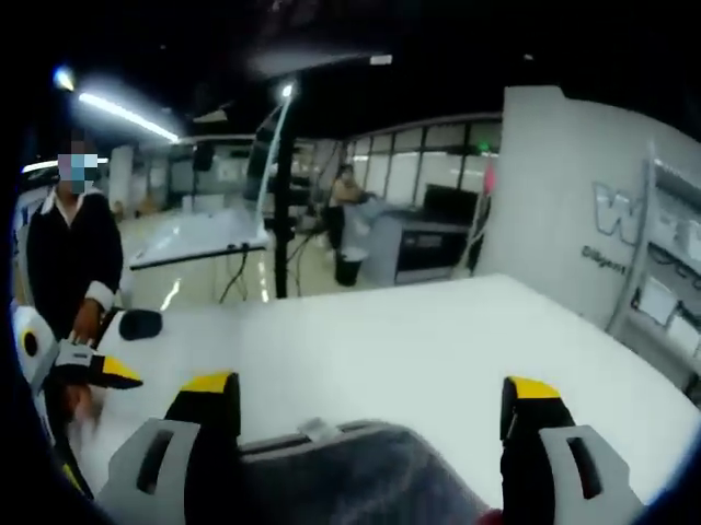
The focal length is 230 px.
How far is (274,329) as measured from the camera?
34.6 centimetres

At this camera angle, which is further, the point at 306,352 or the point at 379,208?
the point at 379,208

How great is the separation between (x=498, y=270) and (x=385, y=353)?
2.409 meters

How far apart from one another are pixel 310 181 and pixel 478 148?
10.640 feet

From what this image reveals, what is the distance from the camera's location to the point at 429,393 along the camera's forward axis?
266mm

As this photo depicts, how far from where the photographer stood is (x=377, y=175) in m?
4.943

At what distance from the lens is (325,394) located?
24.8 centimetres

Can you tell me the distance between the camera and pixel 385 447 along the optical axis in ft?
0.590

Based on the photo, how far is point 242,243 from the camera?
330 millimetres

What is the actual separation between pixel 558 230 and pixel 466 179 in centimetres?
184.4

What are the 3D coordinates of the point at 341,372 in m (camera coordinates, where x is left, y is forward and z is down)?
(0.032, 0.286, 0.132)

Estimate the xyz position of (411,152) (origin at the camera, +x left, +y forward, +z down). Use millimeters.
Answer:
(-886, 4036, -2342)

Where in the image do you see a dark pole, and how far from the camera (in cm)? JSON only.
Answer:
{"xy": [283, 208], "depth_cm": 50.8}

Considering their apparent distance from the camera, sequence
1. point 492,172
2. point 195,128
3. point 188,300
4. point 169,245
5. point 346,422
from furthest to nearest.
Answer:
1. point 195,128
2. point 492,172
3. point 188,300
4. point 169,245
5. point 346,422

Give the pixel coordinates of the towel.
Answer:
(362, 476)

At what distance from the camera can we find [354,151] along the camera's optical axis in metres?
5.227

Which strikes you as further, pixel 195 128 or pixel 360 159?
pixel 360 159

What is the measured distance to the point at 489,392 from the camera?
0.872 feet

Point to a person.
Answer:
[71,257]

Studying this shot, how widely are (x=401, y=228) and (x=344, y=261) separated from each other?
2.170 feet
